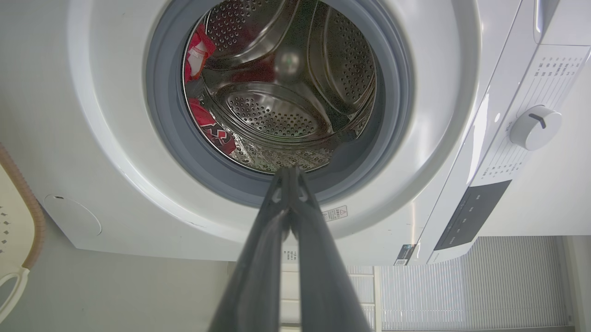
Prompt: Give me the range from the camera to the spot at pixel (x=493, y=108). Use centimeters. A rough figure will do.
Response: Somewhere near 27 cm.

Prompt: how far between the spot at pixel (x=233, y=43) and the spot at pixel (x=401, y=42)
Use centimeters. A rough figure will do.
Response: About 50 cm apart.

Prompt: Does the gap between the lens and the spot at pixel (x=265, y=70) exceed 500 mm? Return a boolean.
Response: true

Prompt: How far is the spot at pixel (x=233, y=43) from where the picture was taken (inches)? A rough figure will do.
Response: It's 24 in away.

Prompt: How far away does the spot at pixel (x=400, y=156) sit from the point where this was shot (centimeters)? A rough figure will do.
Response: Close to 33 cm.

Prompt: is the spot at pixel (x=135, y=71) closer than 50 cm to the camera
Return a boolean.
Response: true

